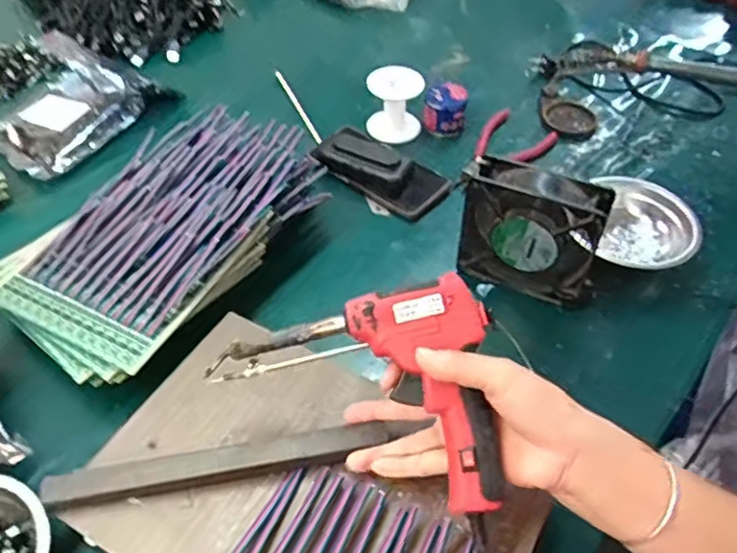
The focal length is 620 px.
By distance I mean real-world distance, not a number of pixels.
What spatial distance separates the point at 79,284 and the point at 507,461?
376mm

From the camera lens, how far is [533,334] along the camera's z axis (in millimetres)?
558

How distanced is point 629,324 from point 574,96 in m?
0.403

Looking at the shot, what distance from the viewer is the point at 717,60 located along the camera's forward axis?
88.0 centimetres

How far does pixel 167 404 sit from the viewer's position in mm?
482

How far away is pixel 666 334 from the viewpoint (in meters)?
0.560

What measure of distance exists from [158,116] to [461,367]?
586mm

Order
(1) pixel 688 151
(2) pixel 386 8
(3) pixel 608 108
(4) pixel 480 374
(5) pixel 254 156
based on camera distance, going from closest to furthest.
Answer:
(4) pixel 480 374 < (5) pixel 254 156 < (1) pixel 688 151 < (3) pixel 608 108 < (2) pixel 386 8

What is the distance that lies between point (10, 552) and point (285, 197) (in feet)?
1.154

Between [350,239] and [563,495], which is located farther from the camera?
[350,239]

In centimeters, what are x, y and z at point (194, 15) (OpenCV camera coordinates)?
(-25.6, -38.2, 90.5)

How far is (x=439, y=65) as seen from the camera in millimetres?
892

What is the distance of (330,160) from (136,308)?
291mm

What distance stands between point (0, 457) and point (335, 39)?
77.2 centimetres

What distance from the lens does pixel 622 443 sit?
1.277ft

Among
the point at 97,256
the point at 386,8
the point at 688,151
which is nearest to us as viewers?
the point at 97,256

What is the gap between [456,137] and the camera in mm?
759

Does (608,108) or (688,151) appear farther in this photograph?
(608,108)

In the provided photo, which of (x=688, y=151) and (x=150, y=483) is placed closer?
(x=150, y=483)

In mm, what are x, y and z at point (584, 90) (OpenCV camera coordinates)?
(294, -252, 837)

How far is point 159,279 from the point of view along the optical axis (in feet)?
1.708

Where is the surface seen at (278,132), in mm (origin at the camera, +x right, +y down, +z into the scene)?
(-93, -150, 638)

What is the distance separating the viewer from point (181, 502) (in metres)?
0.429
